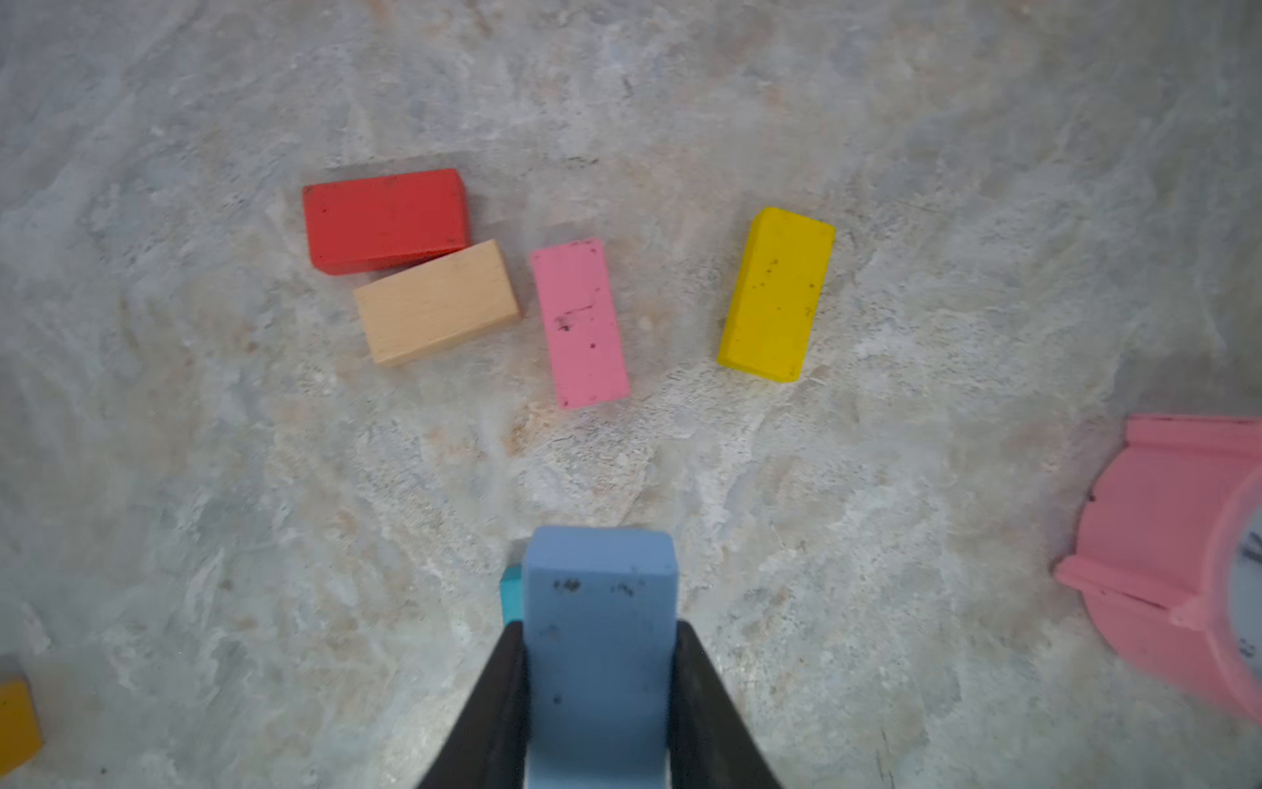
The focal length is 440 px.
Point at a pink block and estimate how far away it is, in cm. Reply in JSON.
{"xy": [572, 275], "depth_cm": 17.5}
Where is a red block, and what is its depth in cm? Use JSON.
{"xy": [392, 220], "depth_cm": 17.4}
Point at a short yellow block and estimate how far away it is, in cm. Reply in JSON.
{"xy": [791, 242], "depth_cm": 17.7}
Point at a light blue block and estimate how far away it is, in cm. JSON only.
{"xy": [598, 576], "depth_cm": 7.9}
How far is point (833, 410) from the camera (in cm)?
19.2
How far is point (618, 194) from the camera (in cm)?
19.1
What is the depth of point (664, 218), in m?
0.19
